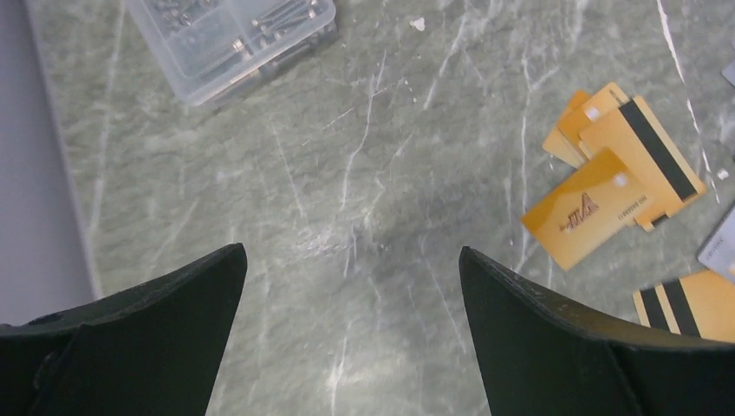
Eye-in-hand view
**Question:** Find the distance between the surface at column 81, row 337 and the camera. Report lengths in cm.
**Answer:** 6.4 cm.

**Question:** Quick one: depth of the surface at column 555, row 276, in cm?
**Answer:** 29.0 cm.

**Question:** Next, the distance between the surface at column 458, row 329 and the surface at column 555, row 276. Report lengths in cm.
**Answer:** 8.6 cm.

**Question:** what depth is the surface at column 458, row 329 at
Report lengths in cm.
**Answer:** 29.6 cm.

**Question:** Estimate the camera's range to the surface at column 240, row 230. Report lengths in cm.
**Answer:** 31.4 cm.

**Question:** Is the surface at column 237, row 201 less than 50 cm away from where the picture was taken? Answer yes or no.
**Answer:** Yes.

